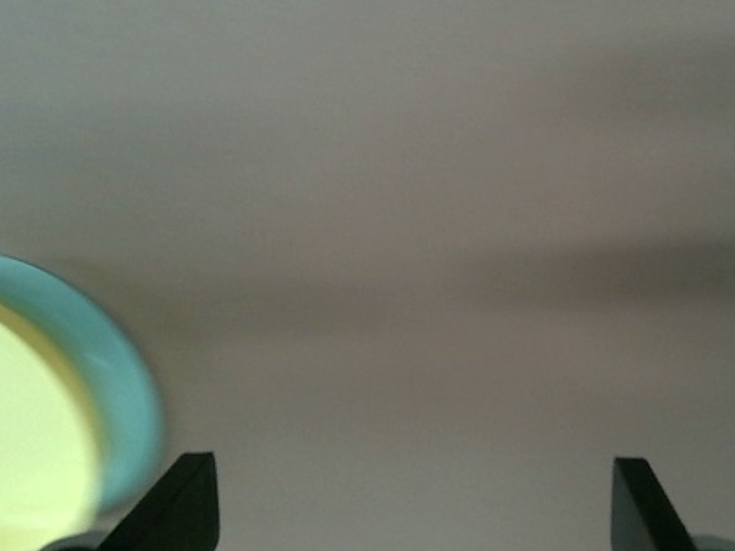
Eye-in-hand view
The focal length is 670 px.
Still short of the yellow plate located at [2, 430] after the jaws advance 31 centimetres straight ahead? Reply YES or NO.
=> NO.
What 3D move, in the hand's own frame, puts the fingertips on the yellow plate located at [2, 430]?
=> 24.8 centimetres to the left, 7.7 centimetres down and 20.3 centimetres forward.
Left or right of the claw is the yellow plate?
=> Left.
